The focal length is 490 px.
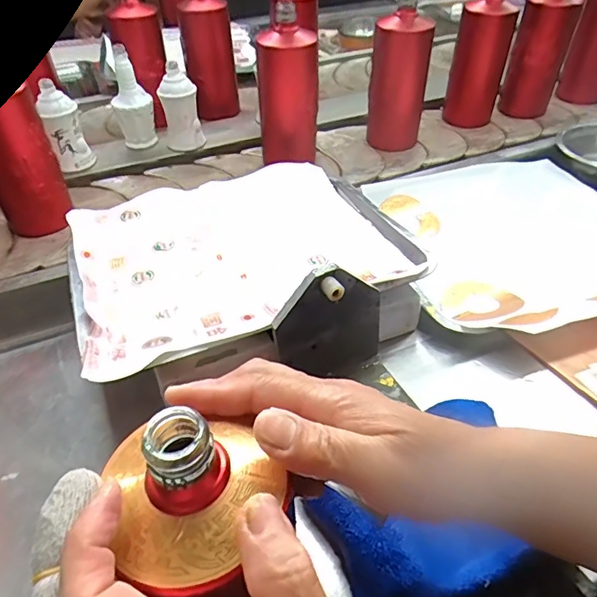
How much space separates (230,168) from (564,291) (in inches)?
21.19

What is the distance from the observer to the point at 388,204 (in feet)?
2.234

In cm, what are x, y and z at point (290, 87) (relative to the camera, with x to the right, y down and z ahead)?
(-1.1, -28.5, 65.9)

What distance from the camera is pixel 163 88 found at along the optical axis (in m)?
0.727

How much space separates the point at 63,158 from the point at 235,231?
0.325m

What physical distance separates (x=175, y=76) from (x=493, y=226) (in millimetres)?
523

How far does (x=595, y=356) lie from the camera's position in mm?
462

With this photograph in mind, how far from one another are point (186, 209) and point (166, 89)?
0.787ft

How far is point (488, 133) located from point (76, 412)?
0.747m

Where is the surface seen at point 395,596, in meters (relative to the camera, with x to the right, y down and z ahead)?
(0.057, 0.177, 0.289)

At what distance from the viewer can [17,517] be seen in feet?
1.265

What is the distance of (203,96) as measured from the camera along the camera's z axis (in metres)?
0.903

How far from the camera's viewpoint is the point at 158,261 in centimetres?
53.6

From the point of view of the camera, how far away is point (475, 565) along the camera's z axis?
30.5cm

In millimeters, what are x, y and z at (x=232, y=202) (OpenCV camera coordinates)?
(-84, -122, 622)

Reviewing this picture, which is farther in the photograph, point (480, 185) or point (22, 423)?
point (480, 185)

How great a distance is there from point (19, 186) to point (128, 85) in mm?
254

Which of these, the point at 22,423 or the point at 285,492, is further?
the point at 22,423

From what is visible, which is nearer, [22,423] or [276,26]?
[22,423]

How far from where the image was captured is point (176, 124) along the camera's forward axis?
0.752m

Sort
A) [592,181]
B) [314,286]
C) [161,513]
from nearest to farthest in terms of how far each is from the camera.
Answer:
[161,513] → [314,286] → [592,181]

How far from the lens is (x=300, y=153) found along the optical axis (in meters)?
0.737

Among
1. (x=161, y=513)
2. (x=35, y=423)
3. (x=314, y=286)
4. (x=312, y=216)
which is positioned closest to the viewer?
(x=161, y=513)
